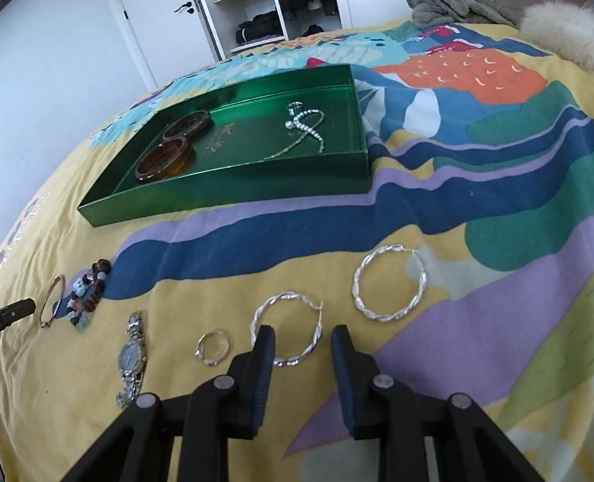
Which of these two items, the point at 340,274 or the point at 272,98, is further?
the point at 272,98

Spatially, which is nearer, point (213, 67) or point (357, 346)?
point (357, 346)

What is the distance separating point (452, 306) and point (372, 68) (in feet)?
1.213

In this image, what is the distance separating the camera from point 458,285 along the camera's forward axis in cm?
10.7

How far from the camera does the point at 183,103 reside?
336 millimetres

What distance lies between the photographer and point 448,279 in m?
0.109

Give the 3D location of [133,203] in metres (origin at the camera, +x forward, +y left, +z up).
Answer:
(0.202, 0.147, 0.036)

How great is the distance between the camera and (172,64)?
66.53 inches

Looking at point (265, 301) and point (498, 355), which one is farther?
point (265, 301)

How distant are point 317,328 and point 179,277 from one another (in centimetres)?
9.8

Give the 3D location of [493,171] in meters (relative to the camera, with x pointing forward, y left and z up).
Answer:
(0.139, -0.134, 0.051)

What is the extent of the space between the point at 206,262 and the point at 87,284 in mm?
143

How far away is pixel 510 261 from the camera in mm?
104

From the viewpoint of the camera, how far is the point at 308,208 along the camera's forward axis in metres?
0.170

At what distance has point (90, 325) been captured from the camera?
0.154m

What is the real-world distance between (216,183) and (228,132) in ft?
0.429

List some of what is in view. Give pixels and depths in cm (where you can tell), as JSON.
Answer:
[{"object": "fluffy white cushion", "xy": [581, 30]}, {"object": "twisted silver hoop", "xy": [307, 305]}, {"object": "green tray", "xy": [229, 188], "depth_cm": 18.1}, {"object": "watch", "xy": [130, 360], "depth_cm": 12.8}, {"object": "silver chain", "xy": [302, 129]}, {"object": "grey garment", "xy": [447, 7]}]

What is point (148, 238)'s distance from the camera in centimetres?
18.7
